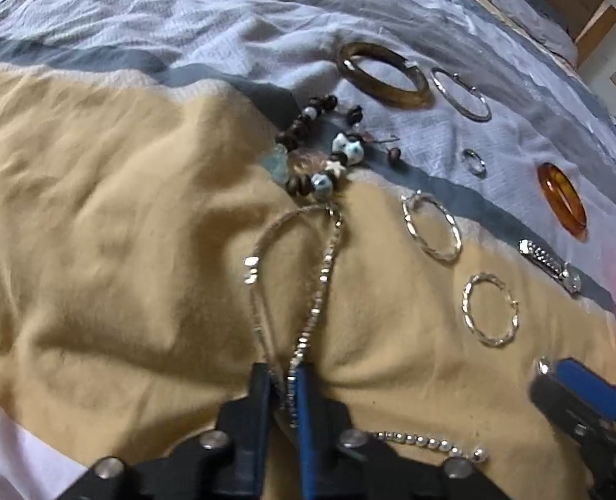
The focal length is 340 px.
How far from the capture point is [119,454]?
8.3 cm

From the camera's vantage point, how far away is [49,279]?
98mm

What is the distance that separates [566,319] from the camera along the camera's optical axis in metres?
0.18

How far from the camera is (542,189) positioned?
0.25 metres

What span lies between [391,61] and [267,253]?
216 millimetres

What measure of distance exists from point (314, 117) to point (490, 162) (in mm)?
140

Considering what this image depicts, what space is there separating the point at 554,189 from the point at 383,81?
7.04 inches

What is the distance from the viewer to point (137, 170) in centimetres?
12.2

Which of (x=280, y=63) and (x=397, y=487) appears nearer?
(x=397, y=487)

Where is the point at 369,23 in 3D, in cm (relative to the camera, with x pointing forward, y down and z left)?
(27.6, -22.0, -6.2)

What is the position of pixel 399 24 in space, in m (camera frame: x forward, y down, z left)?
(0.316, -0.257, -0.107)

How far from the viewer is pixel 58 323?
9.4cm

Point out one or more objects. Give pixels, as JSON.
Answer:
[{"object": "long silver chain necklace", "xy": [323, 265]}, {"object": "beaded bracelet", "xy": [323, 147]}]

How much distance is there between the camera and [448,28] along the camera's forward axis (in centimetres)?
39.3

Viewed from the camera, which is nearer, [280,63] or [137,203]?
[137,203]

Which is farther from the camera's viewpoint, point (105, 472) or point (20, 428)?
point (20, 428)

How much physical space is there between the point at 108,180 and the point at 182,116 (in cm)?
4.5

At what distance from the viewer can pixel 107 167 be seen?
0.414 ft
